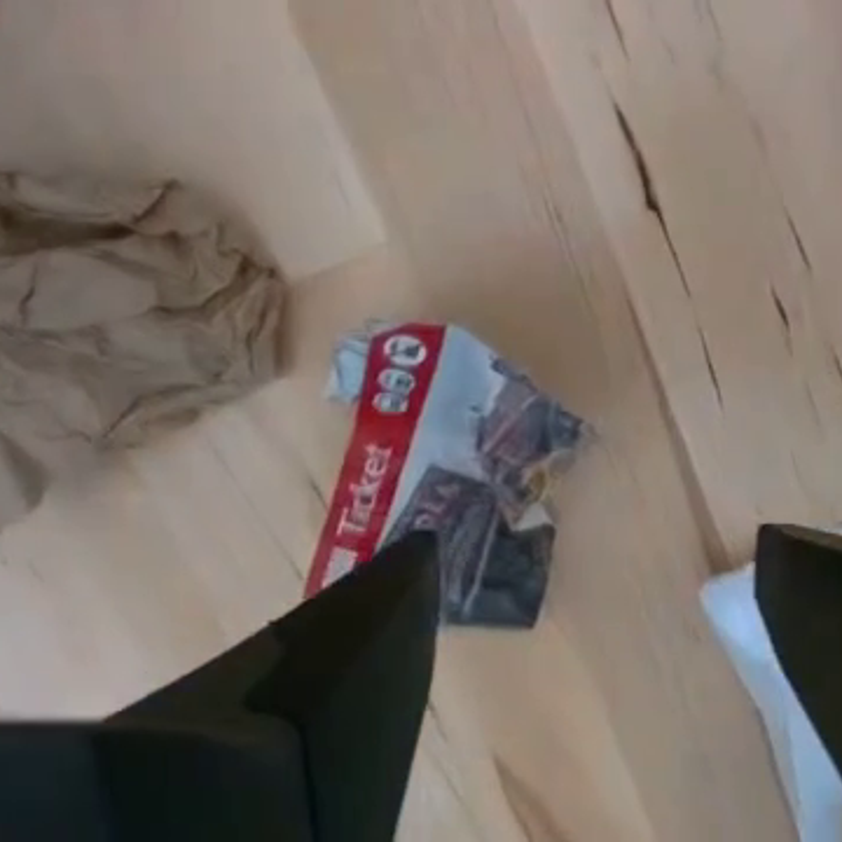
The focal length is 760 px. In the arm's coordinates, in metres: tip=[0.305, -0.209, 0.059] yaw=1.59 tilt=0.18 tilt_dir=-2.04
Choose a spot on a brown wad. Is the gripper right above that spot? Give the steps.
Brown wad: pixel (80, 330)
Spot straight below the gripper: (615, 434)
Error right in the picture ≈ -0.116 m
Error up in the picture ≈ 0.023 m
Picture right, in the arm's axes = (cos(yaw), sin(yaw)) = (cos(1.59), sin(1.59)) = (-0.019, 1.000)
Picture up, in the arm's axes = (-sin(yaw), cos(yaw)) = (-1.000, -0.019)
Move = error right × picture right + error up × picture up = -0.116 × (-0.019, 1.000) + 0.023 × (-1.000, -0.019) = (-0.021, -0.116) m
Goal = tip + move = (0.305, -0.209) + (-0.021, -0.116) = (0.284, -0.325) m
Distance to move = √((-0.021)² + (-0.116)²) = 0.118 m
Lined up (within 0.02 m)? 0.118 ≥ 0.02, so no
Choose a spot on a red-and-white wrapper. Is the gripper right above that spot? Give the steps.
Red-and-white wrapper: pixel (440, 501)
Spot straight below the gripper: (615, 434)
Error right in the picture ≈ -0.038 m
Error up in the picture ≈ -0.016 m
Picture right, in the arm's axes = (cos(yaw), sin(yaw)) = (cos(1.59), sin(1.59)) = (-0.019, 1.000)
Picture up, in the arm's axes = (-sin(yaw), cos(yaw)) = (-1.000, -0.019)
Move = error right × picture right + error up × picture up = -0.038 × (-0.019, 1.000) + (-0.016) × (-1.000, -0.019) = (0.017, -0.038) m
Goal = tip + move = (0.305, -0.209) + (0.017, -0.038) = (0.322, -0.247) m
Distance to move = √(0.017² + (-0.038)²) = 0.042 m
Lined up (within 0.02 m)? 0.042 ≥ 0.02, so no
